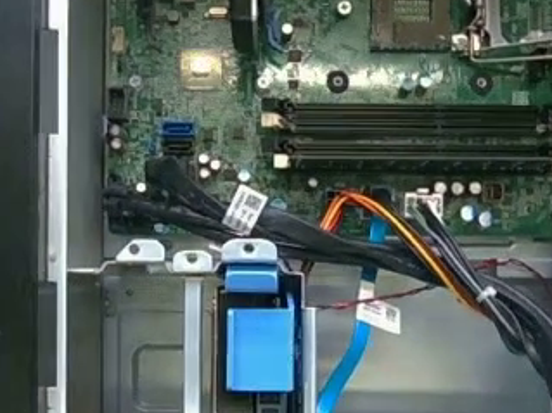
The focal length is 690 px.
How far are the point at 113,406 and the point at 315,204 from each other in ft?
0.506

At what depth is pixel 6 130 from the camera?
0.202 meters

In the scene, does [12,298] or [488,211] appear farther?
[488,211]

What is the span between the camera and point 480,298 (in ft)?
0.983

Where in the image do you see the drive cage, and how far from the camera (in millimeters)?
[149, 375], 365 millimeters

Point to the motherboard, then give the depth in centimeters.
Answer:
(397,82), 36.8 centimeters

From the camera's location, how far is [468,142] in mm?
360

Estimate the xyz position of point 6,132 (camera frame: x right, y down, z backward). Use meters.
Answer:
(-0.079, -0.022, -0.202)

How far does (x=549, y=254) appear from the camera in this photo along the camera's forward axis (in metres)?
0.368

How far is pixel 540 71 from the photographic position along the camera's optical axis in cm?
36.5

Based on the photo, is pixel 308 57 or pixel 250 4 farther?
pixel 308 57

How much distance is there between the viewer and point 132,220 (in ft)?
1.147

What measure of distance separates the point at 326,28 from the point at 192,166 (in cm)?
10.1

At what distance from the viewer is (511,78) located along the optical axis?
370mm

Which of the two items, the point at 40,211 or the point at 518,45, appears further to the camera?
the point at 518,45

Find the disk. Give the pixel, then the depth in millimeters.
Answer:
(260, 348), 213 millimeters

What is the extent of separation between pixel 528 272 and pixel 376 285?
10.0 centimetres

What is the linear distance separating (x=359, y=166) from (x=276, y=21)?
0.284 ft

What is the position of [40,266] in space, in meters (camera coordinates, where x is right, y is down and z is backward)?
(-0.070, 0.018, -0.202)

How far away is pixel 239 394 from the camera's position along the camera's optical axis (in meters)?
0.216
